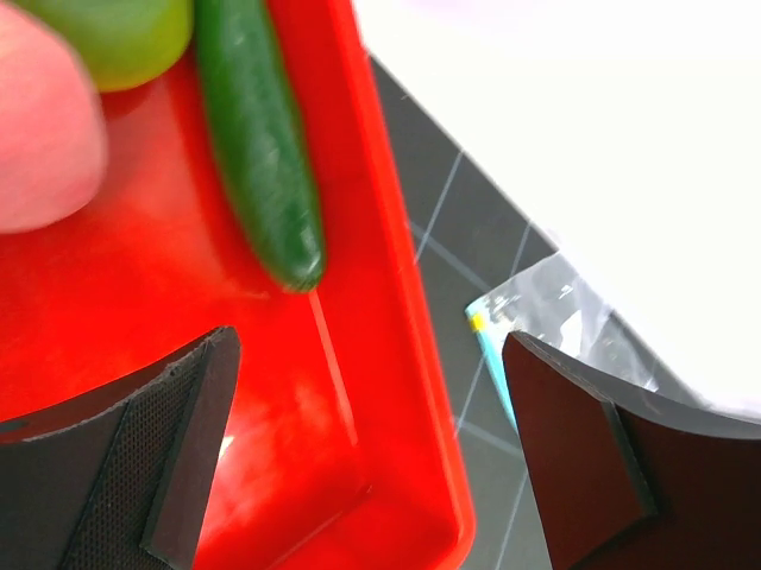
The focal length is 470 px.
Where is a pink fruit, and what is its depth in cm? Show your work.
Location: (51, 115)
Endpoints: (53, 32), (53, 221)
Size in the image = 221 − 32 = 189 px
Real size ≈ 6.3 cm
Distance = focal length × real size / size in the image = 470 × 6.3 / 189 = 15.7 cm
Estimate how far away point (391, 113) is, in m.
0.32
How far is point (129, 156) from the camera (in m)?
0.22
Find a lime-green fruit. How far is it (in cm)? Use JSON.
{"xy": [127, 42], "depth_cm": 17.6}
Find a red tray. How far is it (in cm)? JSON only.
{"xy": [341, 475], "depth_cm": 29.6}
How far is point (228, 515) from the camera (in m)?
0.25
